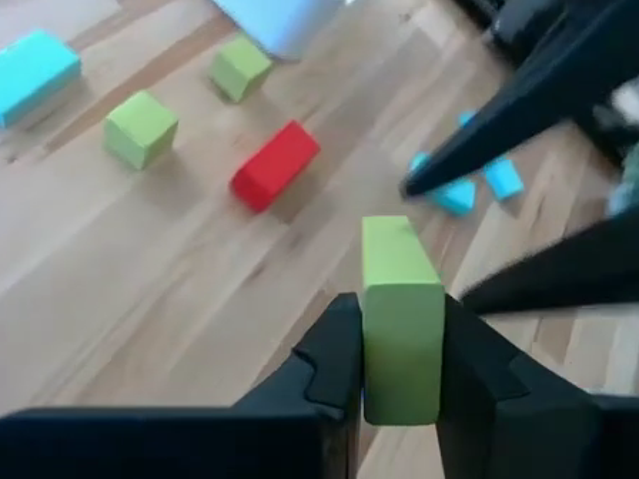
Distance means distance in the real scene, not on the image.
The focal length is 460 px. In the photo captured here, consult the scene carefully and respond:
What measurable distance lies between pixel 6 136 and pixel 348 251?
218mm

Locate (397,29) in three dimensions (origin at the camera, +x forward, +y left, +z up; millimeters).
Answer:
(452, -78, 209)

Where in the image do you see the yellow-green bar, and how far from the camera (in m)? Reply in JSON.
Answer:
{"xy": [401, 320], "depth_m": 0.084}

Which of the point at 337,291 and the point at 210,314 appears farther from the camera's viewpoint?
the point at 337,291

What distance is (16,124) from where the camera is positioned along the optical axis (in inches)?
10.76

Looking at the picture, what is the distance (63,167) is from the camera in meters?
0.275

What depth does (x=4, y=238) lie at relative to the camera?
251 mm

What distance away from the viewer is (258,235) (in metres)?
0.311

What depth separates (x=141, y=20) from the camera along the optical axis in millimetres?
333

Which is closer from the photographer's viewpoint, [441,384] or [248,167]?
[441,384]

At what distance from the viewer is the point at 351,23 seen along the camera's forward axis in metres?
0.426

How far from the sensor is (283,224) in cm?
32.2

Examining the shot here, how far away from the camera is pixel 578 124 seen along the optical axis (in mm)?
532

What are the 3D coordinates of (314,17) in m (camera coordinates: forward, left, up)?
(0.335, 0.003, 0.161)

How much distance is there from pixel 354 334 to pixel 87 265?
223 millimetres

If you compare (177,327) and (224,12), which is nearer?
(177,327)

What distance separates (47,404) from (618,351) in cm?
46.1

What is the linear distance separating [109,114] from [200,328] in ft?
0.437
